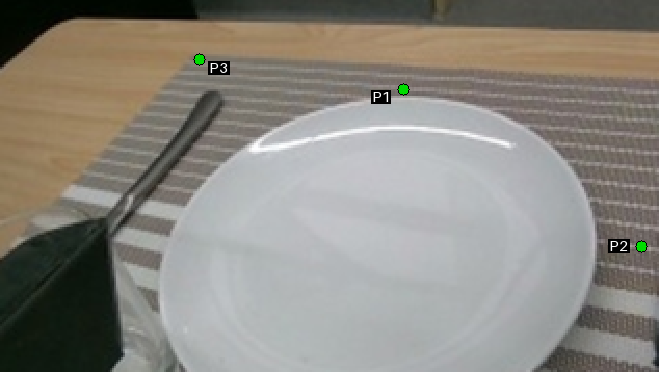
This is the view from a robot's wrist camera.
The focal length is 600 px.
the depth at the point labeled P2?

about 10 inches

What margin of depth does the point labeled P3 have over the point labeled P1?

about 3 inches

